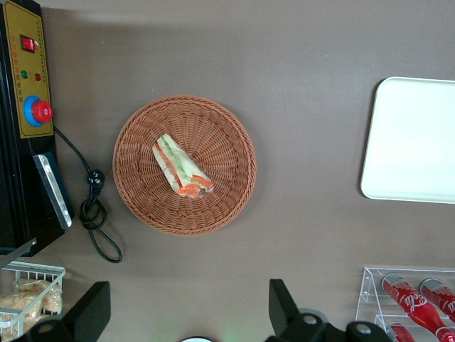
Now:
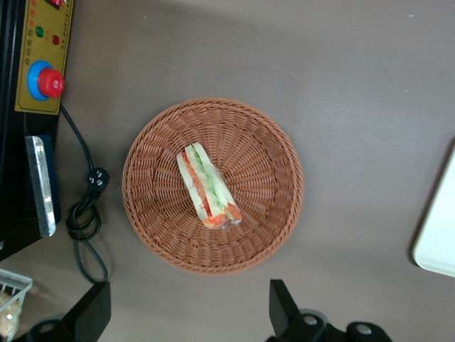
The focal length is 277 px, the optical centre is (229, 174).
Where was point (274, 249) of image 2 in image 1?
[242, 205]
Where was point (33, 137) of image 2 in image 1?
[39, 156]
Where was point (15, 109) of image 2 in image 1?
[21, 137]
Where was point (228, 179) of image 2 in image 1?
[196, 158]
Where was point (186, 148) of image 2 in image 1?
[158, 140]
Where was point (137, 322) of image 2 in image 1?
[153, 285]
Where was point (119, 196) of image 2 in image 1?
[115, 189]
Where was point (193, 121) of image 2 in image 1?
[158, 117]
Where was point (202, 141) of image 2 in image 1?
[170, 132]
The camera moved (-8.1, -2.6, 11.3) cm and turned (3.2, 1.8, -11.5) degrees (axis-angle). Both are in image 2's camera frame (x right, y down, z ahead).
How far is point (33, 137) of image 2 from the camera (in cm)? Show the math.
Same point in image 1: (39, 156)
Lens distortion: small
Without the rotation = (39, 156) rotated by (-3.2, -1.8, 11.5) degrees = (33, 132)
Shift in y = 132 - 137 = -5 px, too small to triangulate
Estimated depth: about 39.1 cm
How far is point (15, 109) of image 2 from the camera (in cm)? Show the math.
Same point in image 1: (21, 137)
Lens distortion: small
Without the rotation = (21, 137) rotated by (-3.2, -1.8, 11.5) degrees = (20, 110)
Shift in x = 20 - 15 = 5 px, too small to triangulate
Estimated depth: about 37.5 cm
